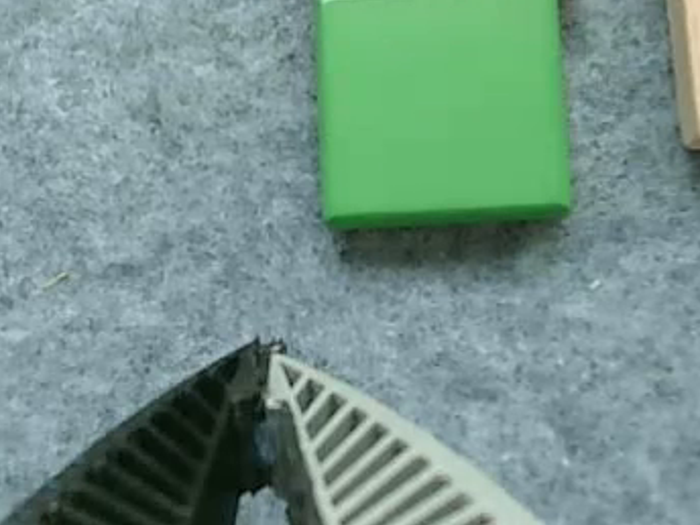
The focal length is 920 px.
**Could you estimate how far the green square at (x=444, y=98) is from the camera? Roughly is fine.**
roughly 13 centimeters

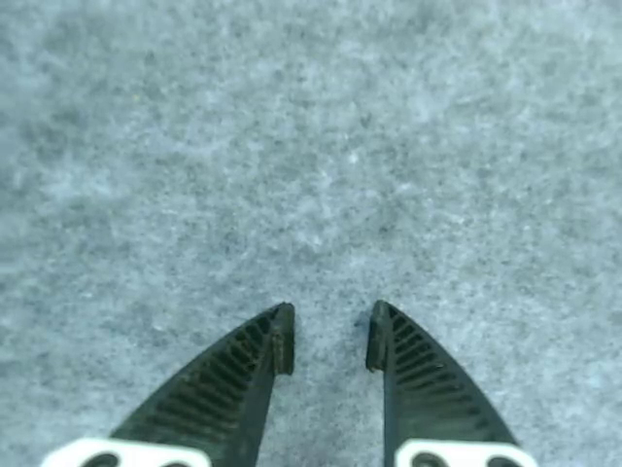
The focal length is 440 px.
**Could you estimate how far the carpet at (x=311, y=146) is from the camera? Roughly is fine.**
roughly 12 centimeters

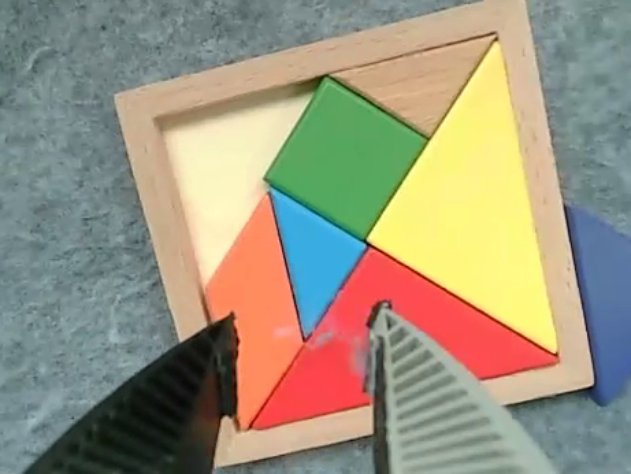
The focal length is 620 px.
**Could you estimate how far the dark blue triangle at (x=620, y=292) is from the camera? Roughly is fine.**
roughly 19 centimeters

